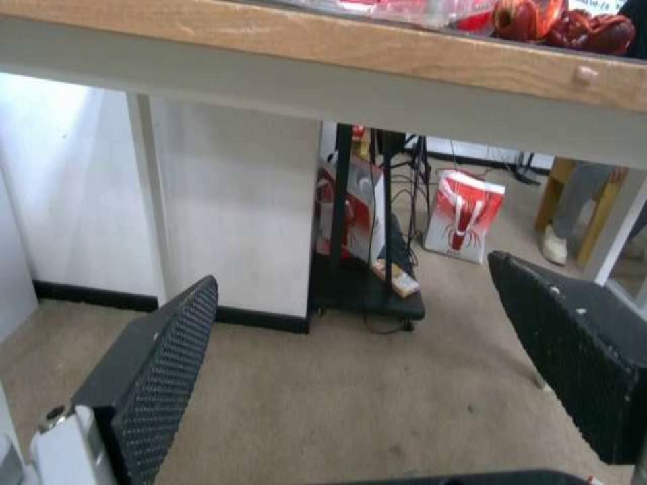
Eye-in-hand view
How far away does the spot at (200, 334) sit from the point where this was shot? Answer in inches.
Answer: about 4.1 in
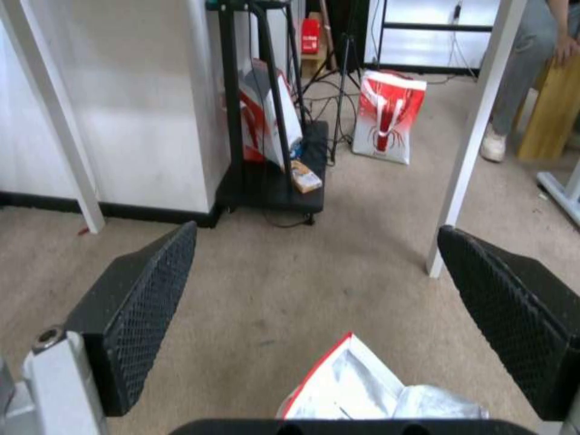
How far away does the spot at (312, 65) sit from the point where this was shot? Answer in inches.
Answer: about 97.4 in
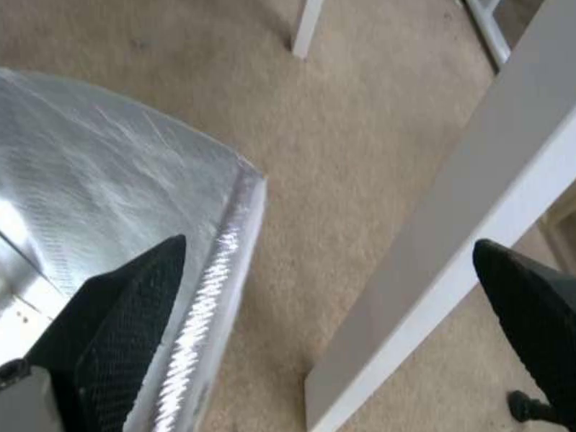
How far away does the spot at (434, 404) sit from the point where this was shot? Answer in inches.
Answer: about 18.3 in
